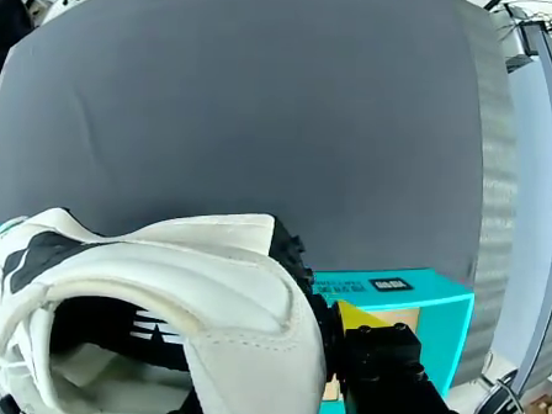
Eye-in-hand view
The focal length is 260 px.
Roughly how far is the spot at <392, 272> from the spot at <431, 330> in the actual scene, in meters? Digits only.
0.133
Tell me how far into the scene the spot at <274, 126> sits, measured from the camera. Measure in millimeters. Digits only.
404
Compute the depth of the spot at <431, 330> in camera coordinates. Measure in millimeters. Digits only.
351
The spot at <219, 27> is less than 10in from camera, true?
No.
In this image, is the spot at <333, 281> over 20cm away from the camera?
Yes.
